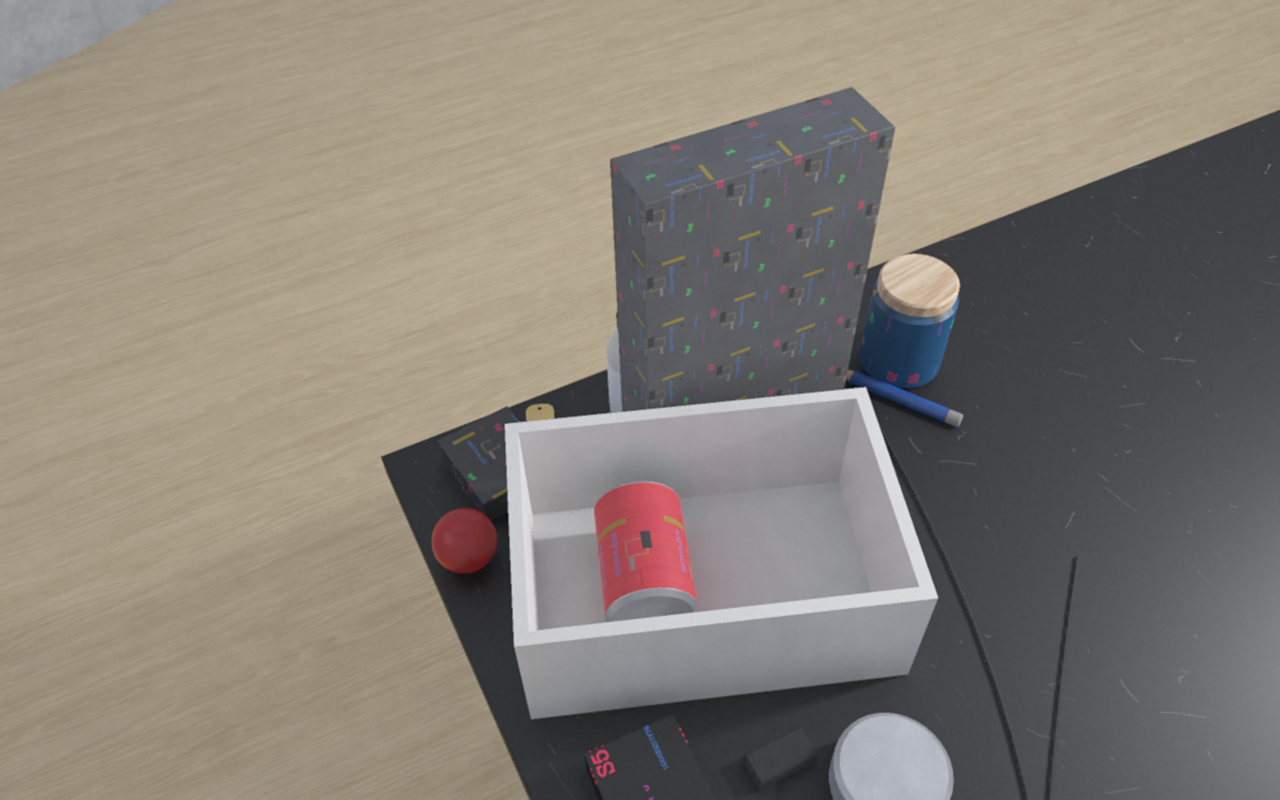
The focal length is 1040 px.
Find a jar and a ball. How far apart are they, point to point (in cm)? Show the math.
Jar: pixel (909, 320), depth: about 95.4 cm
Ball: pixel (464, 540), depth: about 86.1 cm
Gap in the image plane: about 43.4 cm
Depth gap = 95.4 - 86.1 = 9.3 cm
Distance = sqrt(gap in the image plane^2 + depth gap^2) = sqrt(43.4^2 + 9.3^2) = 44.4 cm
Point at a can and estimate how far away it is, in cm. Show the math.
Position in the image: (643, 553)
Edge pixels: (598, 554), (686, 544)
Size in pixels = sqrt((686 - 598)^2 + (554 - 544)^2) = 89 px
Actual size: about 7.1 cm
Distance = focal length * actual size / size in pixels = 1040 * 7.1 / 89 = 83.0 cm
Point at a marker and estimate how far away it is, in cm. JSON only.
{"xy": [904, 398], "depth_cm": 100.3}
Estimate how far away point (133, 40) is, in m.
2.89
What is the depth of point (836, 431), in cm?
89.3
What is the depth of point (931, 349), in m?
0.98
